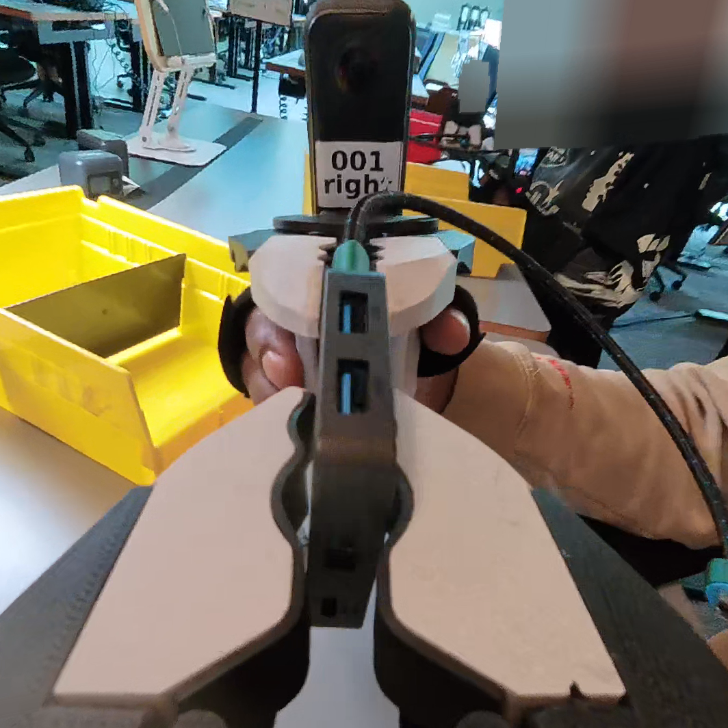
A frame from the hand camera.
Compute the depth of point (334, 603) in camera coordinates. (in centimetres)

10.7

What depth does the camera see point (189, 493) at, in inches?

3.5

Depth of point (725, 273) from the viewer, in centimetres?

409.2

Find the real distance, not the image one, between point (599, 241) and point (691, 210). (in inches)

6.4

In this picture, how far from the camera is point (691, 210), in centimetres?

103.2

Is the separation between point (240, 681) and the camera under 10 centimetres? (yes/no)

yes

